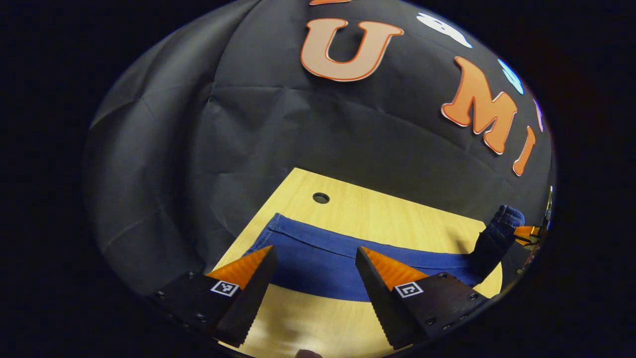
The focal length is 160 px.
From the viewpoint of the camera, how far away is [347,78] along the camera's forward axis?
363 mm

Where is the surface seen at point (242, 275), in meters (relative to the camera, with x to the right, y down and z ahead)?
(-0.054, 0.075, 0.086)

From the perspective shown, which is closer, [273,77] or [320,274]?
[320,274]

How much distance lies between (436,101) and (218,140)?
0.78 meters

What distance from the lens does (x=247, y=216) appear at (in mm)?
727

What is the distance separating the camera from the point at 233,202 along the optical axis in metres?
0.67

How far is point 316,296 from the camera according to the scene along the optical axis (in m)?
0.23

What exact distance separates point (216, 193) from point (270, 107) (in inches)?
19.28

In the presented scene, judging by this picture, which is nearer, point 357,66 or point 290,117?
point 357,66

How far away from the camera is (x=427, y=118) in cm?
36.1

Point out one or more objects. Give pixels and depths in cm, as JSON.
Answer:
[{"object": "wooden table", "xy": [377, 209], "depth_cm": 54.0}, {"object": "blue jeans", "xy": [323, 271], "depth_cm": 28.8}]

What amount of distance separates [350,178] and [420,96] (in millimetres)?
426

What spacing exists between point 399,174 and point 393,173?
0.03 metres

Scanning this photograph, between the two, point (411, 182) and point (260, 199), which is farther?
point (260, 199)

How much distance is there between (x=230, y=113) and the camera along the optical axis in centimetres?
47.9

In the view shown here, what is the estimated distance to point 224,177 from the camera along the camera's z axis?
0.61 m

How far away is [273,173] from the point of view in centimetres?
64.8

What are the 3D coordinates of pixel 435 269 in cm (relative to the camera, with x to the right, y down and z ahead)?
(34.4, 29.0, 30.0)
